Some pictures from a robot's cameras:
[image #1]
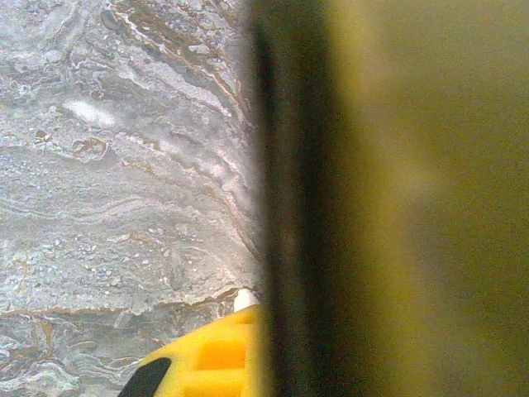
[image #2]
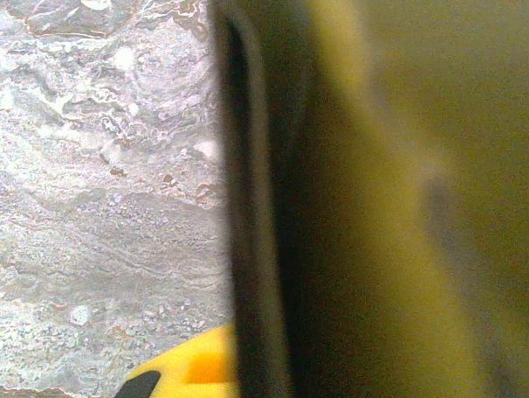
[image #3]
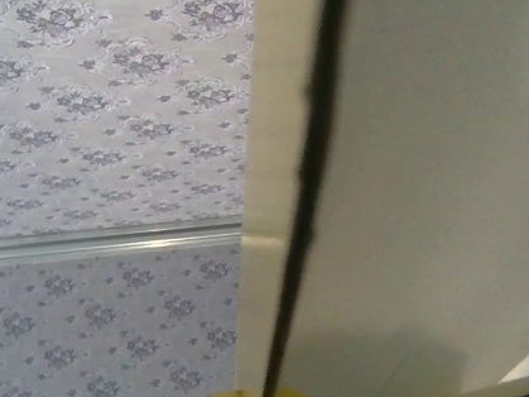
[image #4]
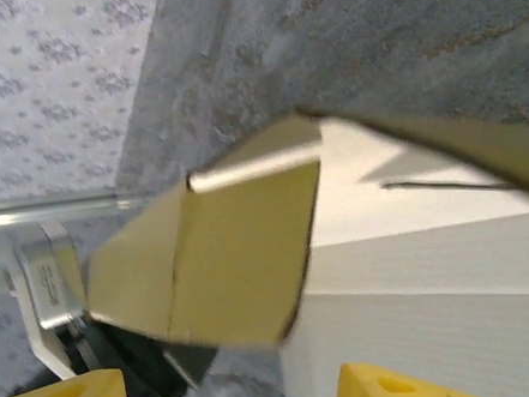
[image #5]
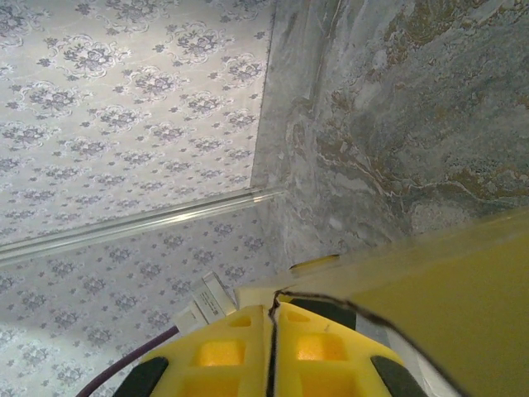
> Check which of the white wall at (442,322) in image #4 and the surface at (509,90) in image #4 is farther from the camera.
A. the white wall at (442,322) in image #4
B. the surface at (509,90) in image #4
A
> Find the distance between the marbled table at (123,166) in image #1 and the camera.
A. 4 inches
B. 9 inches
B
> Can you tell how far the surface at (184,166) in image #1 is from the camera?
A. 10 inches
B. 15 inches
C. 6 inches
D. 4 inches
A
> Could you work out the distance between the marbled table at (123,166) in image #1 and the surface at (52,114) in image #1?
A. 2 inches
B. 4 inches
A
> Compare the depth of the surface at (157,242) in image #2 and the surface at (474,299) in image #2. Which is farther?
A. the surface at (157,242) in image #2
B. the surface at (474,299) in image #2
A
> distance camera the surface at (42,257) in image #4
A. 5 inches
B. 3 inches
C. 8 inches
C
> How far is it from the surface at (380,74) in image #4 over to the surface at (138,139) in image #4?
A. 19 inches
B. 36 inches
A
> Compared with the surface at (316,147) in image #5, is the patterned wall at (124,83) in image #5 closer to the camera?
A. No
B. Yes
A
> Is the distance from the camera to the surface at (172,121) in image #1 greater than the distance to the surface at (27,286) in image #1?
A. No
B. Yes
B
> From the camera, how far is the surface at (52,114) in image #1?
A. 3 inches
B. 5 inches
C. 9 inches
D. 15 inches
C
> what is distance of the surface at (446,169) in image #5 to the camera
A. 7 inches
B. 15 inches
A
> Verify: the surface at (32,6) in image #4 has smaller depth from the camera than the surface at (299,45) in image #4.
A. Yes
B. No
B
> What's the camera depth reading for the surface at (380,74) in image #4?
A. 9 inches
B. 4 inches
A
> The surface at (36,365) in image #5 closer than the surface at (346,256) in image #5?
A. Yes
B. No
B
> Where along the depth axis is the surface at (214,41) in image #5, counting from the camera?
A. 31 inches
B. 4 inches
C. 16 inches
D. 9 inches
C
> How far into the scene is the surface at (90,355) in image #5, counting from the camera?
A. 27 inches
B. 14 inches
A
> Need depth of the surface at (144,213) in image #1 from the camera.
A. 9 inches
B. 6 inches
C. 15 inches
A
